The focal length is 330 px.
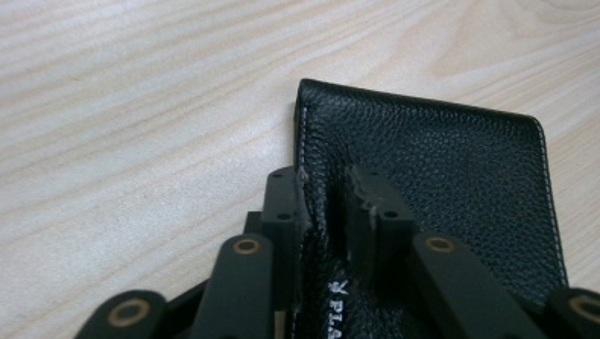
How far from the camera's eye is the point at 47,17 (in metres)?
0.122

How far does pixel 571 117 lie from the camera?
16.0 cm

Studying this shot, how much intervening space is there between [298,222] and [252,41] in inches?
3.53

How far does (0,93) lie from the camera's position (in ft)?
0.363

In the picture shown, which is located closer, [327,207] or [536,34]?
[327,207]

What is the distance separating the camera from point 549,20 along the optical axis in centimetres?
17.6

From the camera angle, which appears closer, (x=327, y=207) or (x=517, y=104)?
(x=327, y=207)

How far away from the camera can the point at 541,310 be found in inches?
2.34

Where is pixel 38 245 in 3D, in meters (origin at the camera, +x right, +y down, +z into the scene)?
(-0.081, 0.024, 0.100)

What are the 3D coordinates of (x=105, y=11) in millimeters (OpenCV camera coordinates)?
(-76, -62, 127)

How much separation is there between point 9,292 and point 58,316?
0.016 metres

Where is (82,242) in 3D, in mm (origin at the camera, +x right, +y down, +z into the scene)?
(-69, 23, 103)

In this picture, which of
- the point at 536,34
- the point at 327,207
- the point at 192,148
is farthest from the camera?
the point at 536,34

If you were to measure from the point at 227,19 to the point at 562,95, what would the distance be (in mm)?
164

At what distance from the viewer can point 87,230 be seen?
0.104m

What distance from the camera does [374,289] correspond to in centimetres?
7.8

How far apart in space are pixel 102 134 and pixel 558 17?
0.229 metres

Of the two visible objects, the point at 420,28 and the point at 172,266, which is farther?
the point at 420,28

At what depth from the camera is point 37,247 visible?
0.328ft

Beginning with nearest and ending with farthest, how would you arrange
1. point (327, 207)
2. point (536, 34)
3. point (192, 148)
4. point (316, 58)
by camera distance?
1. point (327, 207)
2. point (192, 148)
3. point (316, 58)
4. point (536, 34)

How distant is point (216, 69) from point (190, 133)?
2.9 cm

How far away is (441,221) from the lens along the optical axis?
10.2 cm

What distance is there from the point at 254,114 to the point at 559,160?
5.48 inches
